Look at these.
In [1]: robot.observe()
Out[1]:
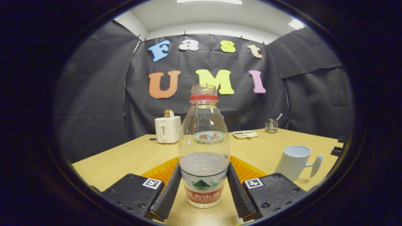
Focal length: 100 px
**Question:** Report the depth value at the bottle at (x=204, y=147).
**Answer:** 3.7 inches

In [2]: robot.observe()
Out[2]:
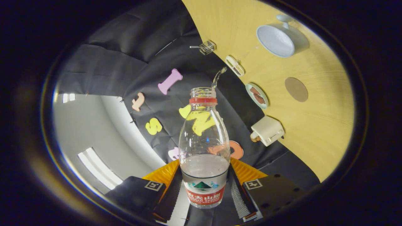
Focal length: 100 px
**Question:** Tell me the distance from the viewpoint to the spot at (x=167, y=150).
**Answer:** 47.1 inches

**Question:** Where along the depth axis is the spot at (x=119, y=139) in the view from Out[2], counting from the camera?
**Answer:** 49.5 inches

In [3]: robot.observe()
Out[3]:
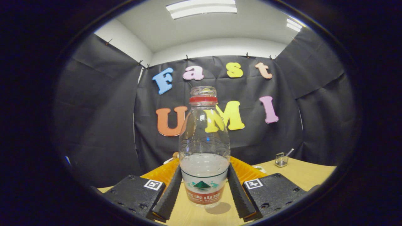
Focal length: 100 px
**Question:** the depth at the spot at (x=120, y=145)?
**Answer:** 27.1 inches

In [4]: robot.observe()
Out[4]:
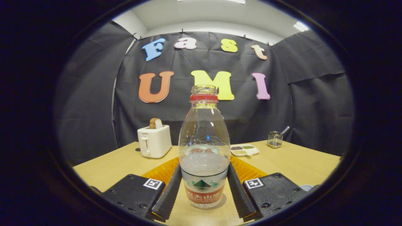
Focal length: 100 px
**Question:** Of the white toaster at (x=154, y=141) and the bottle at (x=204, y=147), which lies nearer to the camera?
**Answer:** the bottle

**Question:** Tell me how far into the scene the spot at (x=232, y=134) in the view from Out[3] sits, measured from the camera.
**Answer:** 33.0 inches

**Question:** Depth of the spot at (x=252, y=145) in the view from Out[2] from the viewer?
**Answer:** 33.7 inches

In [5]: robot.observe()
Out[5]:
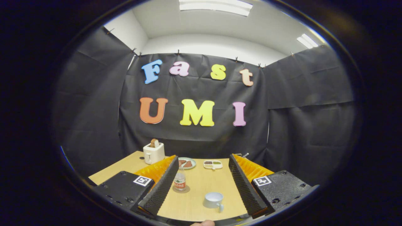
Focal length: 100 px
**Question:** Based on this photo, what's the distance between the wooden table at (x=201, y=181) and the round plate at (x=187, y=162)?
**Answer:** 9.9 inches

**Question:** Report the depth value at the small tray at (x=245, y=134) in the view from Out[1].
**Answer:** 24.7 inches

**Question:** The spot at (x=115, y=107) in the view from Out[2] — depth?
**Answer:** 51.6 inches

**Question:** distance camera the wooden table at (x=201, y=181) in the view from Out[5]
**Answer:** 20.5 inches

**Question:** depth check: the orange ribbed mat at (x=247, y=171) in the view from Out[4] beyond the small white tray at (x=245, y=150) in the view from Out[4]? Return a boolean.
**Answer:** false

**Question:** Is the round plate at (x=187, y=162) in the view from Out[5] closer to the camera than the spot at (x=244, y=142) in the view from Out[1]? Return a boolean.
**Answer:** false

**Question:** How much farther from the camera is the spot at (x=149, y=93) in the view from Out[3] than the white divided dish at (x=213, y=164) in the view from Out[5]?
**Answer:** 9.5 inches

